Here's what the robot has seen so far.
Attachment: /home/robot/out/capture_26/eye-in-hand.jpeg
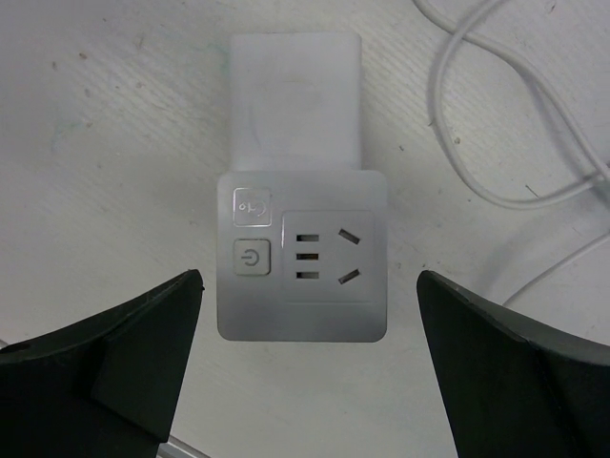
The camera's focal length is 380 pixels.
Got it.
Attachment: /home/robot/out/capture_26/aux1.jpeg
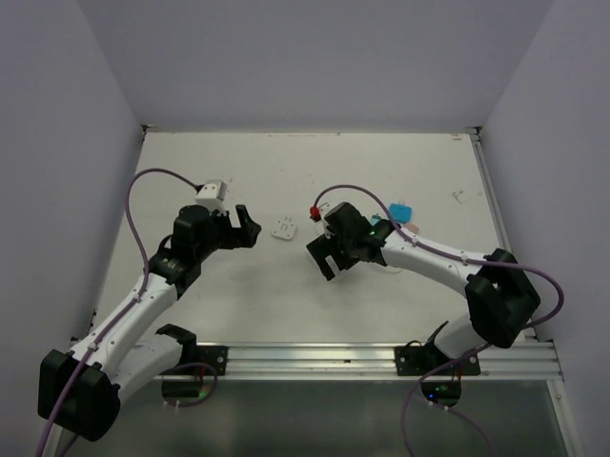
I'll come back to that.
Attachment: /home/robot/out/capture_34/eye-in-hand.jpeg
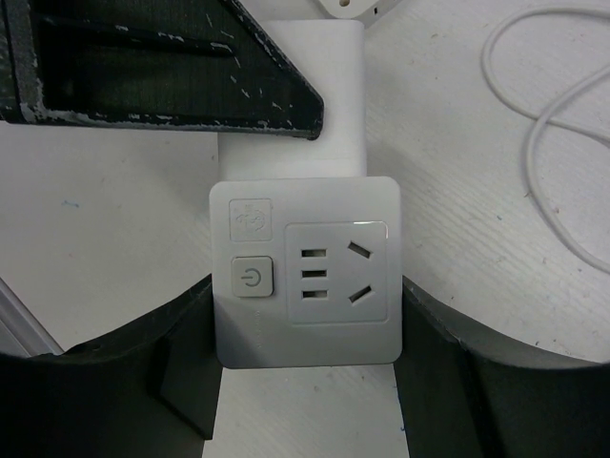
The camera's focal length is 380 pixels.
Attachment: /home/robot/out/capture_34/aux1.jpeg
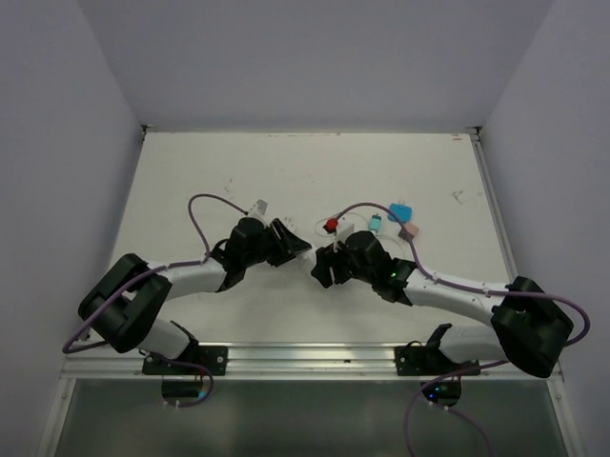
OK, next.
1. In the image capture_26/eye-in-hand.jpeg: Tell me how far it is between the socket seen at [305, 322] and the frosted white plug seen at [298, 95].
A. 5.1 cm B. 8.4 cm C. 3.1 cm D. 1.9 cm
B
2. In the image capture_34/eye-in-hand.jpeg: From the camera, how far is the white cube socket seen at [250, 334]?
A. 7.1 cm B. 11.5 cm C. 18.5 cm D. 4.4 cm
B
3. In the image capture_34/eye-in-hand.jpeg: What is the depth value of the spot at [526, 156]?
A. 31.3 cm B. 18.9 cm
B
